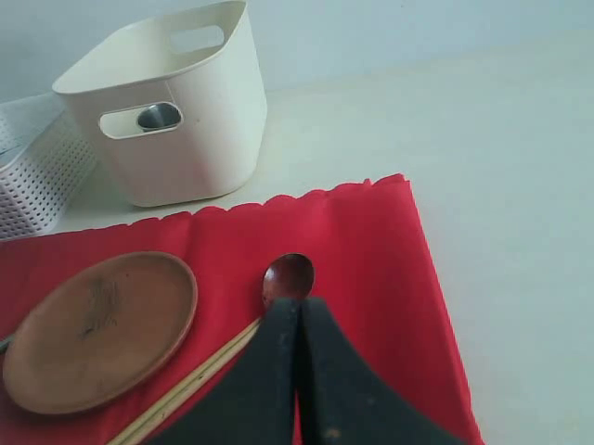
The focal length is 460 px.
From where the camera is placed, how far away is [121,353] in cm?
33.6

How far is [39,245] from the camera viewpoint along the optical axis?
482mm

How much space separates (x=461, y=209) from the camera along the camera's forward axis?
0.39m

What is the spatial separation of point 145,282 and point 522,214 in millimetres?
316

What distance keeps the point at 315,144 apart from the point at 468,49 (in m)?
0.28

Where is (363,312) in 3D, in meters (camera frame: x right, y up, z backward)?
(0.047, -0.075, -0.319)

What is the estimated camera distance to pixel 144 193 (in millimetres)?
489

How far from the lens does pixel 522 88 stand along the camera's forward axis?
0.53 metres

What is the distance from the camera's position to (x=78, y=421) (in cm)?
30.2

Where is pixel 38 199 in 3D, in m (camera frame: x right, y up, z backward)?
(-0.277, 0.005, -0.499)

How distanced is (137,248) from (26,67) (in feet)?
1.47

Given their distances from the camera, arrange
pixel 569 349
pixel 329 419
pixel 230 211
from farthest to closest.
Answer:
pixel 230 211 → pixel 569 349 → pixel 329 419

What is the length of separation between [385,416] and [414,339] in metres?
0.24

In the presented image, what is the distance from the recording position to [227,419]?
66 millimetres

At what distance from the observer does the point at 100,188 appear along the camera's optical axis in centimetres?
56.6

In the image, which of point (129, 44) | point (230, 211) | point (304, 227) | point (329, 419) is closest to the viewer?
point (329, 419)

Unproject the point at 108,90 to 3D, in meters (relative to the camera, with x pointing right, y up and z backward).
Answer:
(-0.164, 0.101, -0.405)

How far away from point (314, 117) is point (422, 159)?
17.9cm

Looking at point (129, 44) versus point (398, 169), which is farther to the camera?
point (129, 44)

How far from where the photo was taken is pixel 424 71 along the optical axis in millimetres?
625

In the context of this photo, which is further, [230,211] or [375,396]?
[230,211]

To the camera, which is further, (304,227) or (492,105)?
(492,105)

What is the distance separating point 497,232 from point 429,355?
13.2cm
